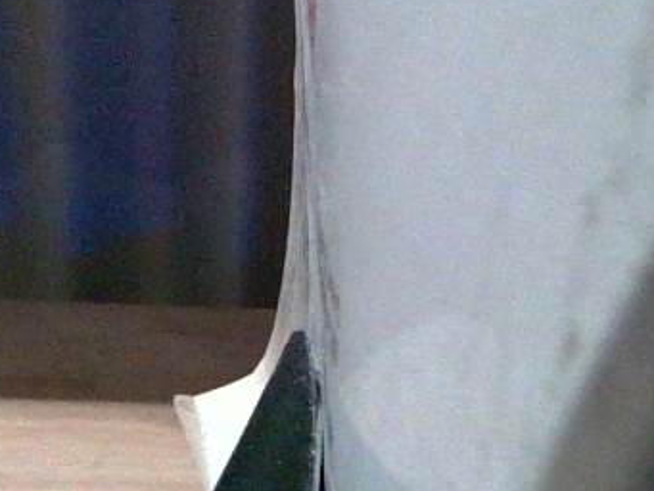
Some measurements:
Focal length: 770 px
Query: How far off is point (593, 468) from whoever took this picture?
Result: 8.5 centimetres.
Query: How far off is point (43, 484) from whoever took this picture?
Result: 35.4 centimetres.
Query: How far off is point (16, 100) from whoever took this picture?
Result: 55.6 centimetres.
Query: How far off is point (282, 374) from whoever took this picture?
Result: 8.7 centimetres.
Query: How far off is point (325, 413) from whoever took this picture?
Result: 8.2 centimetres.
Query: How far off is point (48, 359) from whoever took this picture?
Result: 46.9 centimetres.
